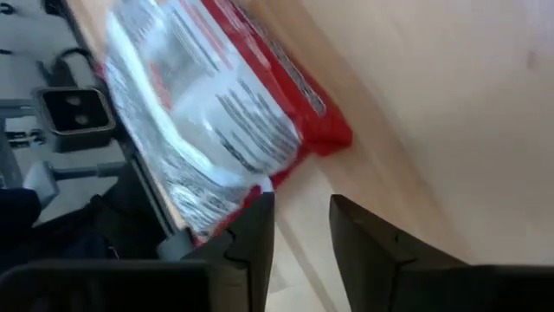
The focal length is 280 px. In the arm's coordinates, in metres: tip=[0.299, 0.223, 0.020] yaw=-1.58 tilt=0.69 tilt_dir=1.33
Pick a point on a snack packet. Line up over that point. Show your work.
Snack packet: pixel (208, 113)
Where the gripper would land: (341, 186)
Gap right in the picture ≈ -0.038 m
Gap up in the picture ≈ 0.035 m
Picture right, in the arm's axes = (cos(yaw), sin(yaw)) = (cos(-1.58), sin(-1.58)) = (-0.009, -1.000)
Picture up, in the arm's axes = (-sin(yaw), cos(yaw)) = (1.000, -0.009)
Move = gap right × picture right + gap up × picture up = -0.038 × (-0.009, -1.000) + 0.035 × (1.000, -0.009) = (0.035, 0.038) m
New position = tip + move = (0.299, 0.223) + (0.035, 0.038) = (0.334, 0.261) m
Distance to move = √(0.035² + 0.038²) = 0.052 m
Already lined up (within 0.02 m)? 0.052 ≥ 0.02, so no
